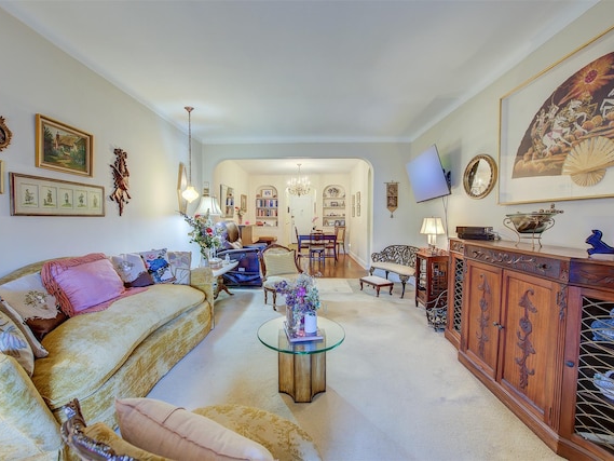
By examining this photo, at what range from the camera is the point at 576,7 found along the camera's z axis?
78.6 inches

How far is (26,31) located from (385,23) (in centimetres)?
268

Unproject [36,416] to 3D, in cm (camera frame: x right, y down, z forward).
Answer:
(-116, 80, 115)

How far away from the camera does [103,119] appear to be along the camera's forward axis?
2775 mm

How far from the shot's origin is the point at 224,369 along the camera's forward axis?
2251mm

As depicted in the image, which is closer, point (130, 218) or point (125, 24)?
point (125, 24)

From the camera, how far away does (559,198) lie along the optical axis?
212cm

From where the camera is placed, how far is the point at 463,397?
6.57ft

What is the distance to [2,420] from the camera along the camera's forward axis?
1.09 metres

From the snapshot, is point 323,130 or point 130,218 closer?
point 130,218

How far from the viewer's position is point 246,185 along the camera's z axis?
9227 mm

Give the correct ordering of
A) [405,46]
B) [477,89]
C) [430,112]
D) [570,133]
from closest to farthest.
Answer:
1. [570,133]
2. [405,46]
3. [477,89]
4. [430,112]

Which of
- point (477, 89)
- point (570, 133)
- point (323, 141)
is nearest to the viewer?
point (570, 133)

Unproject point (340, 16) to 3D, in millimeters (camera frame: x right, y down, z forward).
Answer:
(235, -1540, 2033)

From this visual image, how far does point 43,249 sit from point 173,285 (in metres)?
1.06

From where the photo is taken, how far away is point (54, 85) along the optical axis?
87.6 inches

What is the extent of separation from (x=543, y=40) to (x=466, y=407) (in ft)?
9.25

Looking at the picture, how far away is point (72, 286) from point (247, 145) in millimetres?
3813

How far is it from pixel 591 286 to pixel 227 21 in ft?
9.14

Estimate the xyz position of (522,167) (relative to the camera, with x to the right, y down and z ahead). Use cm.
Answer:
(183, -53, 248)

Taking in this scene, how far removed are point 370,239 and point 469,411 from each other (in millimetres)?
3802

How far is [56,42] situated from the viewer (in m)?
2.21

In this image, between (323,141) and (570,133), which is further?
(323,141)
